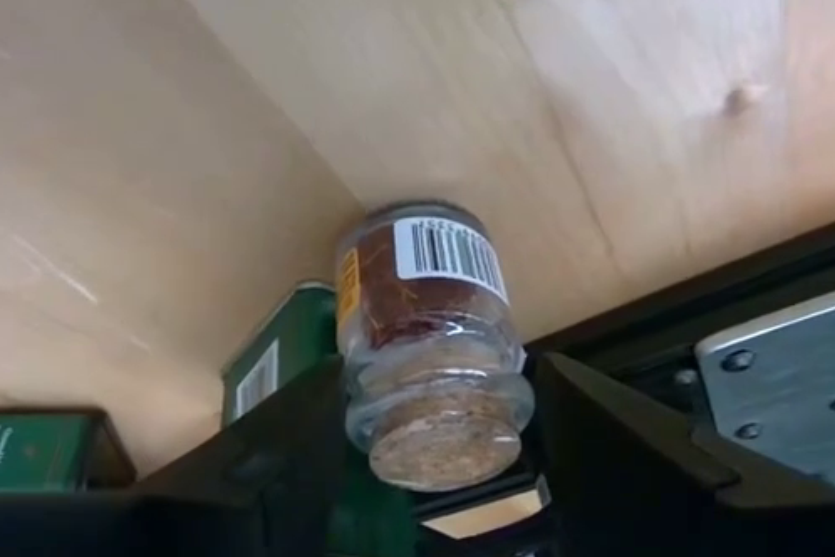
Query: From fingertips to the yellow label at pixel x=349, y=267, what's the distance? Answer in a sentence.
Result: From the fingertips, the distance to the yellow label at pixel x=349, y=267 comes to 1.3 inches.
Query: Give the lateral move that would center the gripper on the small jar at pixel x=431, y=346. Answer in a sentence.
Result: The left/right gap between the gripper fingers and the small jar at pixel x=431, y=346 measures 0.1 inches to the left.
